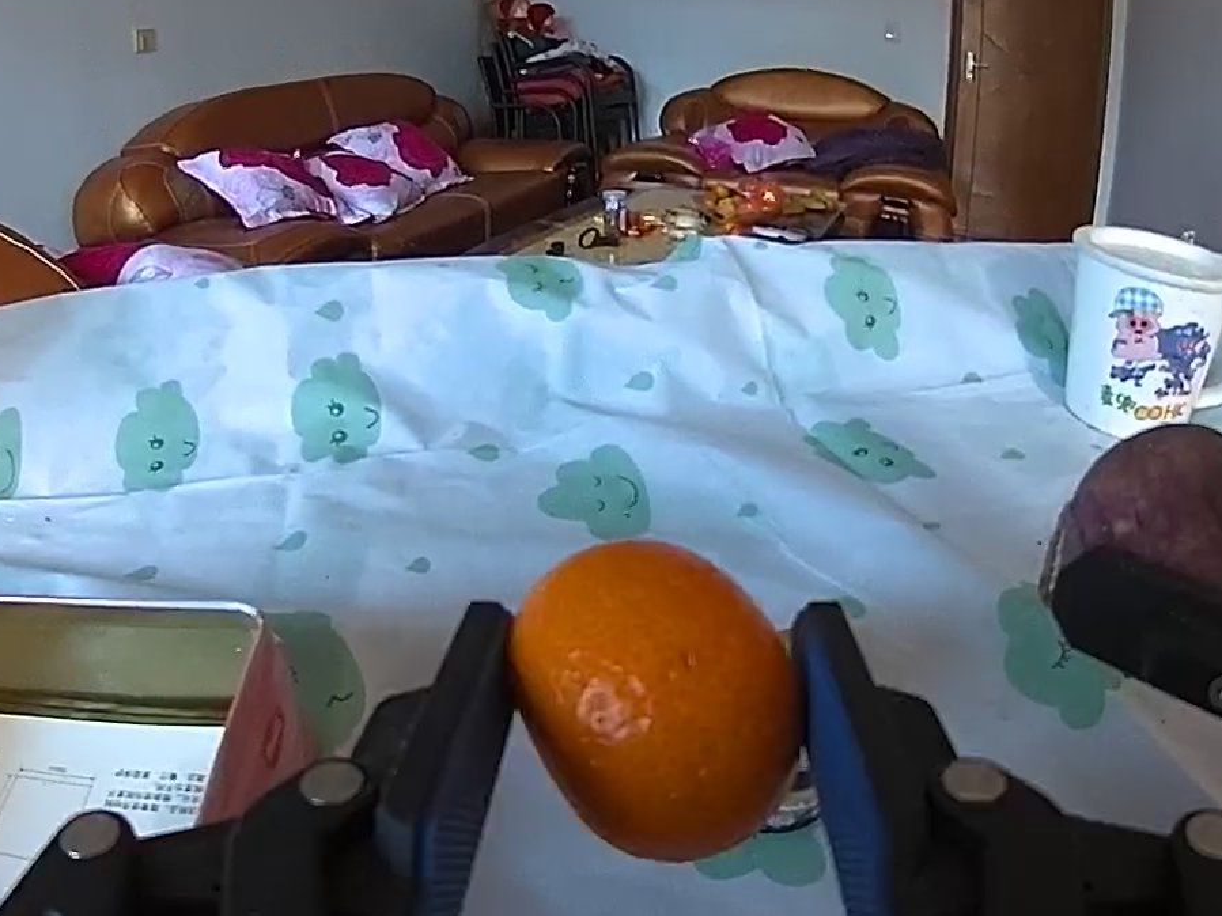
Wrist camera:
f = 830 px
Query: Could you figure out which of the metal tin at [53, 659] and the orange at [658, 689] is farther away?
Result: metal tin
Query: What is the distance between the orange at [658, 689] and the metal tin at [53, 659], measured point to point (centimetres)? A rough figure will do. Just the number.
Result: 20
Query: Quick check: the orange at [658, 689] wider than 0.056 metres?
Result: Nope
